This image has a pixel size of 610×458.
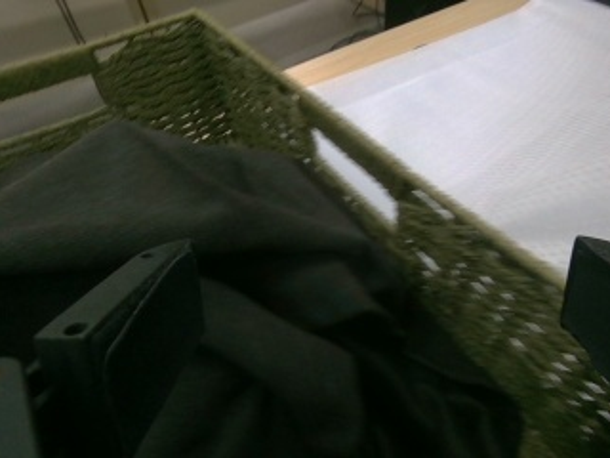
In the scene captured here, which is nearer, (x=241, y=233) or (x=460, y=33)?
(x=241, y=233)

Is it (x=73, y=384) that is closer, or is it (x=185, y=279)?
(x=73, y=384)

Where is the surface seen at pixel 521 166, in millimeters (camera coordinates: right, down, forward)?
(188, -54, 343)

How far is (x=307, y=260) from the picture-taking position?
175 mm

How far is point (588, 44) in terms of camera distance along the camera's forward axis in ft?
1.505

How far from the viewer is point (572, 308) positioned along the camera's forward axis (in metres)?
0.086

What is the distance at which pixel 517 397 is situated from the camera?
7.46 inches

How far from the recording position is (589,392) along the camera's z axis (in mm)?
151

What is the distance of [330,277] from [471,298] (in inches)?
2.73

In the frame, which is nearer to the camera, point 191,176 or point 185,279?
point 185,279

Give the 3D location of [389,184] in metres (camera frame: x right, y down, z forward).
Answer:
(0.041, -0.022, 0.198)

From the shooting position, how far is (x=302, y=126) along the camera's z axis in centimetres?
25.6

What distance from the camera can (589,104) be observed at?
390 mm

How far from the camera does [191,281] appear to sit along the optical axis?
0.090m

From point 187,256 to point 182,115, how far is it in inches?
11.84

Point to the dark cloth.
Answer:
[252,249]

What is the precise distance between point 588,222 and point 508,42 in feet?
0.919

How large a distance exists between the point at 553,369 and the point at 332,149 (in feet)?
0.865
